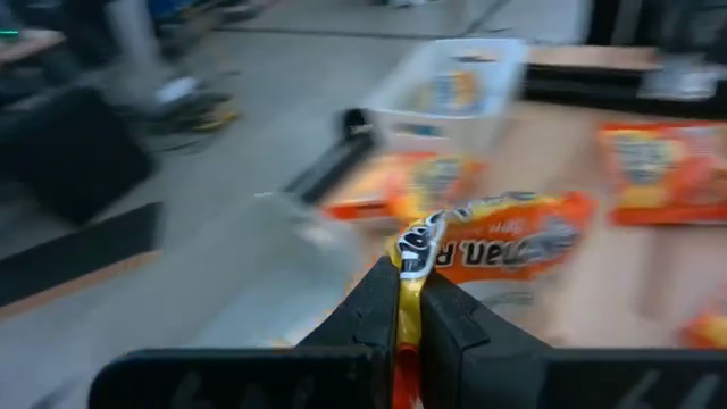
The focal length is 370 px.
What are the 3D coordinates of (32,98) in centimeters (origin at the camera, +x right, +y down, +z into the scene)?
(-187.5, -61.5, 204.3)

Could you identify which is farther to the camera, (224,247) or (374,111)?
(374,111)

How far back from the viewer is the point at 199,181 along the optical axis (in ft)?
7.149

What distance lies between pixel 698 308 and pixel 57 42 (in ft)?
9.182

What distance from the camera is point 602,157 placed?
398 mm

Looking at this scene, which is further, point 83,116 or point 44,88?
point 44,88

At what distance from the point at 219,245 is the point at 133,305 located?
78 millimetres

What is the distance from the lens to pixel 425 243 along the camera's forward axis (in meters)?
0.101

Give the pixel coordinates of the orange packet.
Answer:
(500, 232)

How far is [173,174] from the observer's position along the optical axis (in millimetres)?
2302

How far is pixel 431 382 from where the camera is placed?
0.076m

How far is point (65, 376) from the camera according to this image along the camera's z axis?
1.375 m

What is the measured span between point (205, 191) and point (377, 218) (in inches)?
77.11

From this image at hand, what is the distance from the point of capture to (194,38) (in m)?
4.167

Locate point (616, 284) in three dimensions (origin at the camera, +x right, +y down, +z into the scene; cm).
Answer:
(19.9, 6.1, 29.1)

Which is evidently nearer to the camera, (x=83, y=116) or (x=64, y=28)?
(x=83, y=116)

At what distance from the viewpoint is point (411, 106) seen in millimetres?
483

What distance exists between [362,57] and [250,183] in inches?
63.65
